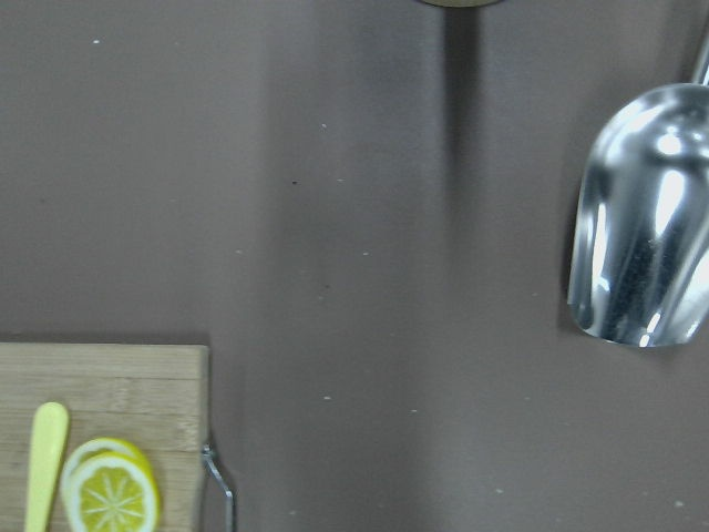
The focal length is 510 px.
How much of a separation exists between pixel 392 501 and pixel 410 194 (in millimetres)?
195

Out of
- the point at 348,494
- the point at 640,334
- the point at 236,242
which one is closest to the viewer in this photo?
the point at 640,334

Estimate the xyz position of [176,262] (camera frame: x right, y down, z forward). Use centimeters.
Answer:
(-12.3, -0.2, 35.1)

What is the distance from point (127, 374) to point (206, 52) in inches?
8.92

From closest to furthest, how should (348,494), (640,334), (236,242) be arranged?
(640,334)
(348,494)
(236,242)

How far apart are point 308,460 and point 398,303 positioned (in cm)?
11.6

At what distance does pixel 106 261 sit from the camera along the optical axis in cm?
35.7

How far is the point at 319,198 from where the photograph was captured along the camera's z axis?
343 mm

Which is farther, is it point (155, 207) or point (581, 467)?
point (155, 207)

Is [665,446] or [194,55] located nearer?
[665,446]

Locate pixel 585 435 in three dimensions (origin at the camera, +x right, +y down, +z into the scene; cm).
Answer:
(14.0, 10.4, 31.1)

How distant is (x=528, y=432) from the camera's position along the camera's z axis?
315mm

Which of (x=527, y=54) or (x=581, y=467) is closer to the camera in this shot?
(x=581, y=467)

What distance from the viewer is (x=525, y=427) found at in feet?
1.035

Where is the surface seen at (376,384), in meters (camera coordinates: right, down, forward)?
(0.013, 0.077, 0.328)

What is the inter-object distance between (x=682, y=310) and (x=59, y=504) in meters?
0.398

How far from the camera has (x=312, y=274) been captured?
339 millimetres

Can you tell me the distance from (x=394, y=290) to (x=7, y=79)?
32.7cm

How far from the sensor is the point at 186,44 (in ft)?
1.194

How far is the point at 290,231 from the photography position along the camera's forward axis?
0.343 meters

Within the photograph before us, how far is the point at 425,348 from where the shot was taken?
0.326 metres

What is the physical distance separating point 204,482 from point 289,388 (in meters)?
0.079

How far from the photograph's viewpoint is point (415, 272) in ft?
1.086
